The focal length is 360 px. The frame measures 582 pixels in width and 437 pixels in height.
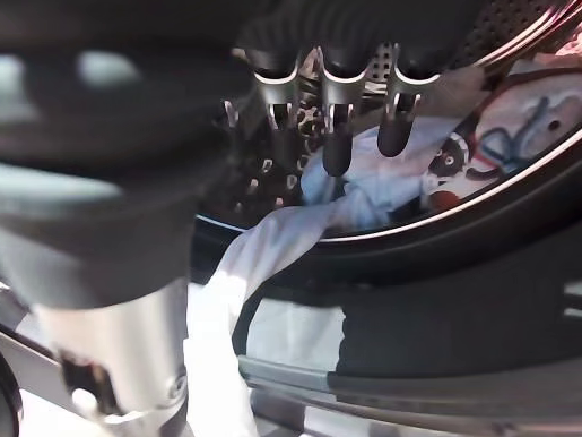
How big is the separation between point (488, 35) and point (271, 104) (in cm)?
48.5

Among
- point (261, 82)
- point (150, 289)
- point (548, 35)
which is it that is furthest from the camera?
point (548, 35)

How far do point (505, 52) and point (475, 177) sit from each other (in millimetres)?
298

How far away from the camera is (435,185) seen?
1.058 feet

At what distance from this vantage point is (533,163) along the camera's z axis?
0.615 ft

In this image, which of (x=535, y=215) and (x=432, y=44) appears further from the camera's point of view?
(x=535, y=215)

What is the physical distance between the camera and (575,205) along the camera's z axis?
0.173 metres

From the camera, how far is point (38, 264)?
6.3cm

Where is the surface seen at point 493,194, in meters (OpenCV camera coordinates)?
(0.109, -0.013, 0.195)

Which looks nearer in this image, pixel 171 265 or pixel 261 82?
pixel 171 265

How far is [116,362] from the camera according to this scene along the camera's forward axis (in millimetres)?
80

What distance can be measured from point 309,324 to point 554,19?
50.2 cm

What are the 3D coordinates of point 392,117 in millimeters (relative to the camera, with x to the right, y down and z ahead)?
(40, -40, 146)

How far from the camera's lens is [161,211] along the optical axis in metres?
0.065

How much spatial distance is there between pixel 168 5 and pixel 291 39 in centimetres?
3.1

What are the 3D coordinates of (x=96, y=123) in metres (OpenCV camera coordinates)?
(-0.027, -0.013, 0.051)

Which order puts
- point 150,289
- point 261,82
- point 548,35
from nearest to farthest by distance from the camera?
point 150,289
point 261,82
point 548,35

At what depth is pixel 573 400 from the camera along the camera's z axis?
128 millimetres

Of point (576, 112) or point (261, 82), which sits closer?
point (261, 82)

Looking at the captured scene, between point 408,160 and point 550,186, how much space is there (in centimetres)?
16.0

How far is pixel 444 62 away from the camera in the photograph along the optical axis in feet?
0.373

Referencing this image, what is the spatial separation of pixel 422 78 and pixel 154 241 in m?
0.102

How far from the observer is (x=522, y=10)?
47.4 centimetres
